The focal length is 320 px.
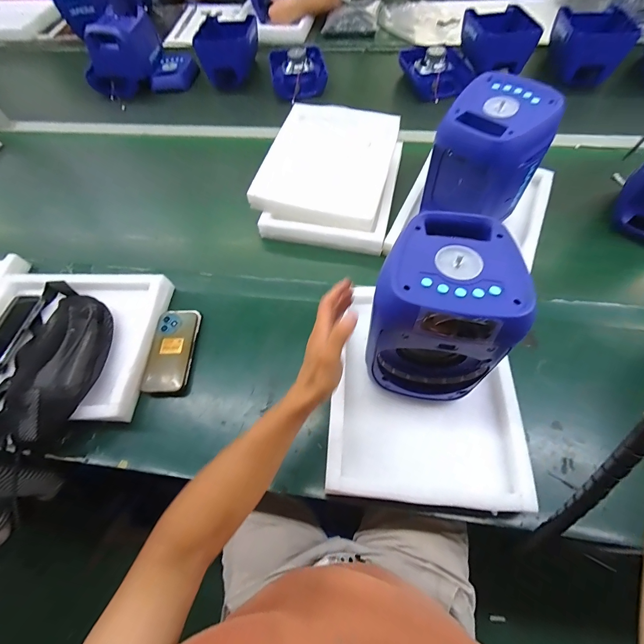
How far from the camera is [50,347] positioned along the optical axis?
0.55 metres

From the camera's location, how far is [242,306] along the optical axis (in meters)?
0.65

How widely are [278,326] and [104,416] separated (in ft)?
1.04

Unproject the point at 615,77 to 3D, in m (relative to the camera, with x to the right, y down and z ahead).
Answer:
(1.027, -0.857, 1.122)

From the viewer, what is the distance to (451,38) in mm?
1210

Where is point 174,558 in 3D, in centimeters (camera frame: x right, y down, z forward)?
(-14.8, 23.7, 32.1)

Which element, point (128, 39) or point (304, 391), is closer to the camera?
point (304, 391)

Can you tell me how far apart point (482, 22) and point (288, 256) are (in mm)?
1011

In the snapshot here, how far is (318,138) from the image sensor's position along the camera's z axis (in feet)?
2.62

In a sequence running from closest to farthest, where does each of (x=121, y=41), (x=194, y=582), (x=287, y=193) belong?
(x=194, y=582) < (x=287, y=193) < (x=121, y=41)

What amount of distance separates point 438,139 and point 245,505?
64.3cm

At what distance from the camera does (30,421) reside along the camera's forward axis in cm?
50.7

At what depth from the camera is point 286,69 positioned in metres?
1.08

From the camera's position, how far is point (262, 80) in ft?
3.89

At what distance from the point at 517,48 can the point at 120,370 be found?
140.9cm

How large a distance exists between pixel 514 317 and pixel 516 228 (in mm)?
505

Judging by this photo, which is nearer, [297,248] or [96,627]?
[96,627]

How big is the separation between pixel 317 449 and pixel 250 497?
174 millimetres

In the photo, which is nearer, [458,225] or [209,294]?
[458,225]

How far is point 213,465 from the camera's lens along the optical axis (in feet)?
1.21

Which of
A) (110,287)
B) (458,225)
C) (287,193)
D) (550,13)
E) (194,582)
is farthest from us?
(550,13)

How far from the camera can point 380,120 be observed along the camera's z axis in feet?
2.68

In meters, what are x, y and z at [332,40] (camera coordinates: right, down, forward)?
(0.041, -1.089, 1.237)
